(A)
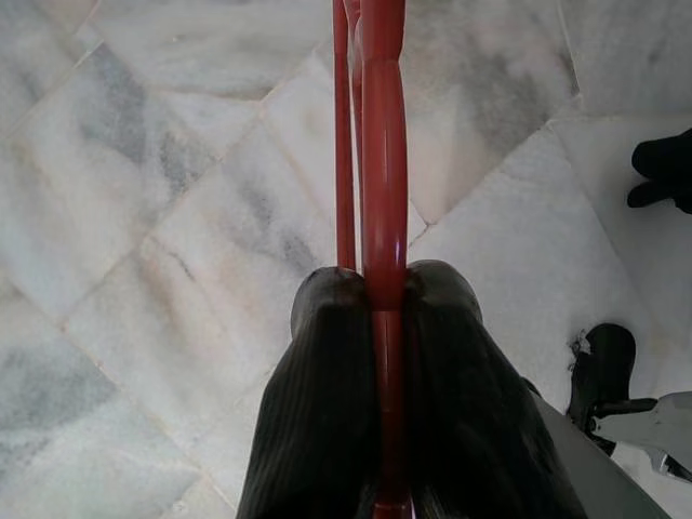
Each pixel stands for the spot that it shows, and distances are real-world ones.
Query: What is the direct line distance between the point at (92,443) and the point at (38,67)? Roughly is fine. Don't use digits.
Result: fifty-eight centimetres
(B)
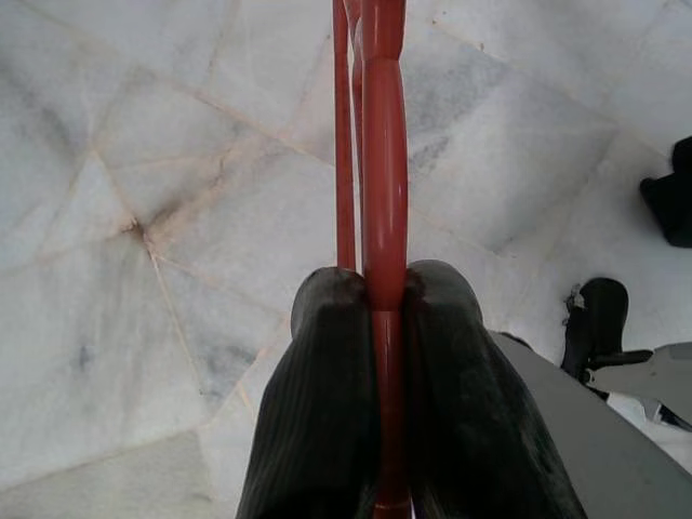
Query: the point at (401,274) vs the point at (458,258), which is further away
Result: the point at (458,258)
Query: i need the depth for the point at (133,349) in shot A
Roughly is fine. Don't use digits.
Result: sixty-five centimetres
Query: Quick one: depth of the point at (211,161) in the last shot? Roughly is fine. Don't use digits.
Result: sixty-four centimetres
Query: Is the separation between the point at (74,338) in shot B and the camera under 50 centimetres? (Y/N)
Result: N
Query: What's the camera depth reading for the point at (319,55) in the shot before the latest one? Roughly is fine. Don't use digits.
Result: sixty-four centimetres
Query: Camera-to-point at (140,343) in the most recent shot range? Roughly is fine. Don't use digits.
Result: sixty-three centimetres
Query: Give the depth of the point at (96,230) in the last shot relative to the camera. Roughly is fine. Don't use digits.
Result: sixty-four centimetres
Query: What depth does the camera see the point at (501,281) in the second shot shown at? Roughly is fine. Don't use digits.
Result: sixty-three centimetres
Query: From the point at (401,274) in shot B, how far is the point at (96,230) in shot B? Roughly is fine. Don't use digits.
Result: sixty-eight centimetres
